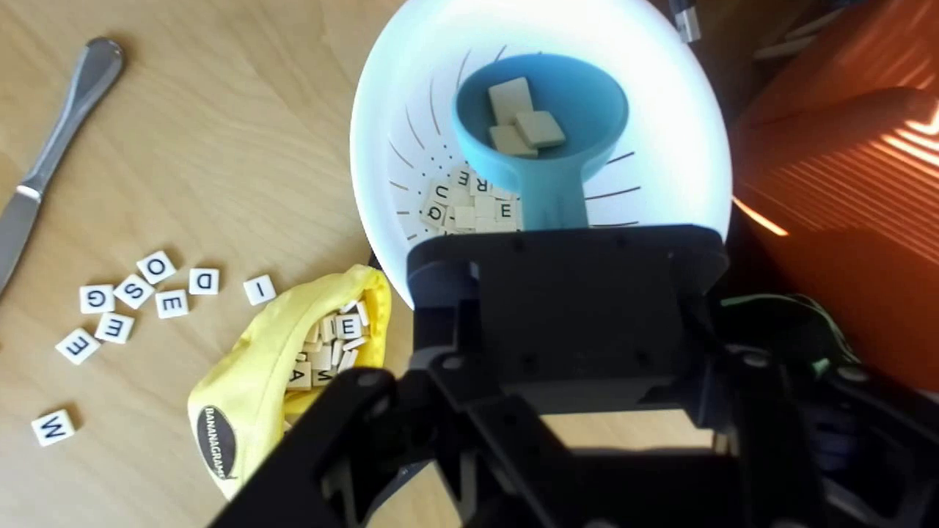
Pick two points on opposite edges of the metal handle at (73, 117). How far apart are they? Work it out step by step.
Actual size ≈ 12.0 cm
Opposite edges: (36, 192), (112, 40)
Size in pixels = √((112 - 36)² + (192 - 40)²) = 170 px
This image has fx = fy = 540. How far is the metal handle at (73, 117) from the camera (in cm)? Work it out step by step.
Distance = focal length · actual size / size in pixels = 540 · 12.0 / 170 = 38.1 cm
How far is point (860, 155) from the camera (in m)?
0.850
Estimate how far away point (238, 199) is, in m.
0.415
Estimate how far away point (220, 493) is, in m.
0.396
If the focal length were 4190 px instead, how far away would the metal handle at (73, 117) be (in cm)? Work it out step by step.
Distance = focal length · actual size / size in pixels = 4190 · 12.0 / 170 = 295.8 cm
